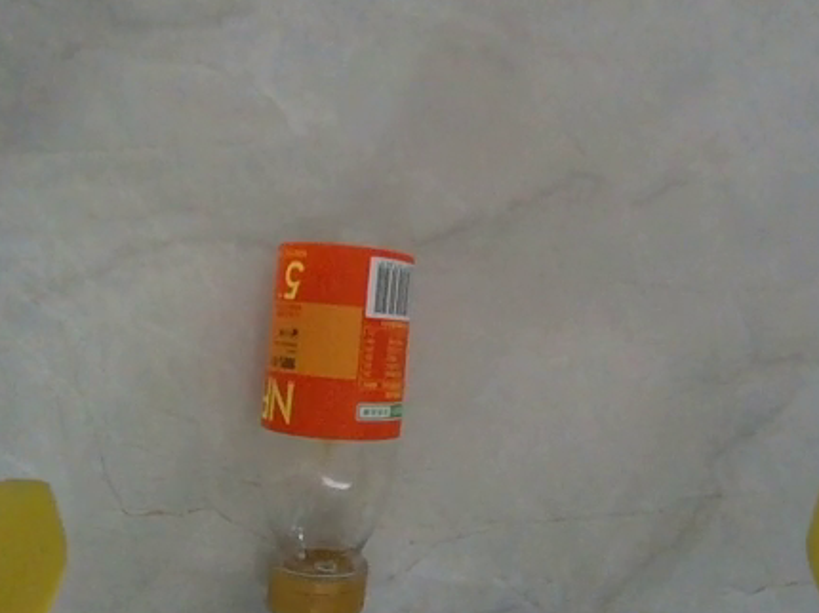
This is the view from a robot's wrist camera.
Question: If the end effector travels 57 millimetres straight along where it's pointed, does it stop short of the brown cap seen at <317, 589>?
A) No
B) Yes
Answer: B

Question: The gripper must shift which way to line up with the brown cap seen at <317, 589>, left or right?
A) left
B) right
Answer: A

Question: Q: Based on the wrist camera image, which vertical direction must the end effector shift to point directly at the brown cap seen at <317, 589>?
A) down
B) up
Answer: A

